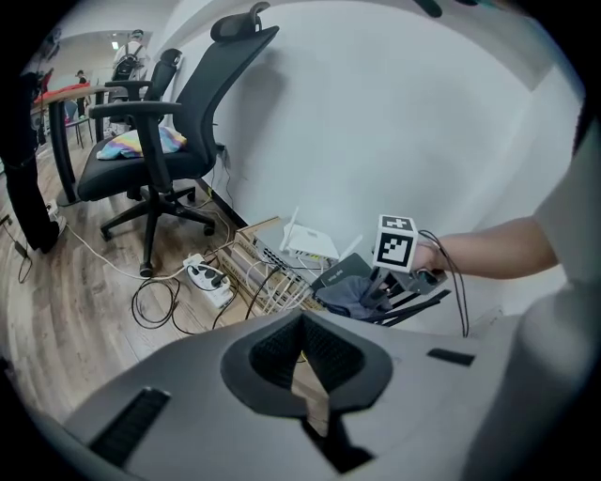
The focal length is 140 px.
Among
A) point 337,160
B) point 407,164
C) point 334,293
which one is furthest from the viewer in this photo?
point 337,160

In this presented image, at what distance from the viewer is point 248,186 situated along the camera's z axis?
71.6 cm

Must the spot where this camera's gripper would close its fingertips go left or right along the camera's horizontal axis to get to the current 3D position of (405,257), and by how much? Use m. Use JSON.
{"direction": "right", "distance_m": 0.158}

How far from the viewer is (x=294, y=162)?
0.531 m

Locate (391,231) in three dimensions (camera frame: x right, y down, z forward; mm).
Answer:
(141, -13, 198)

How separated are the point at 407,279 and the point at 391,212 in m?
0.291

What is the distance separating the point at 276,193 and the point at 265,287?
0.424 m

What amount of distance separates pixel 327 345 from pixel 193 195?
1.204 metres

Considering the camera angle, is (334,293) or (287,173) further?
(287,173)

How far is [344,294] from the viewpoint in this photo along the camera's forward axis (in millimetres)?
289

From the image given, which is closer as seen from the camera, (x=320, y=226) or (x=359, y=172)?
(x=359, y=172)

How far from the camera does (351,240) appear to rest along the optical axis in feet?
1.754

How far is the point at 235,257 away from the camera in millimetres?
475

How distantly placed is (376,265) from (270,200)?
57.6 cm

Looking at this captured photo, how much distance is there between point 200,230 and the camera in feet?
2.482

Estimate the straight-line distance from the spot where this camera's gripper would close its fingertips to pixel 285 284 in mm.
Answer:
302

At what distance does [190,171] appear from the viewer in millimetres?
447

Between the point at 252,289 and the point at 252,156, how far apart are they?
617 mm

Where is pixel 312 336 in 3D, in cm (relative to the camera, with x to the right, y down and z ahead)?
(0.9, 6.9, 9.0)

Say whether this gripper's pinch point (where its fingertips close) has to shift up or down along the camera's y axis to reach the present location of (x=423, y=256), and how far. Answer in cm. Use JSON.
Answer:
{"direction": "up", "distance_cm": 2.6}

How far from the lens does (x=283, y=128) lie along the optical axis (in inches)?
19.37

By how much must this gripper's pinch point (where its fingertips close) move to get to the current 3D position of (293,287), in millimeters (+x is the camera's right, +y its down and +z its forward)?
(-26, 79, 279)

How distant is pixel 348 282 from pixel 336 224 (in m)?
0.289

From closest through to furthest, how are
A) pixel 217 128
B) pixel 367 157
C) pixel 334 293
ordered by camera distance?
pixel 334 293
pixel 367 157
pixel 217 128

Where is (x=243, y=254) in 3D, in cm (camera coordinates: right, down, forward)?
(-18.7, 4.7, 45.6)

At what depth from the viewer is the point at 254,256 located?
1.425 ft

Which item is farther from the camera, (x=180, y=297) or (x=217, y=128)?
(x=217, y=128)
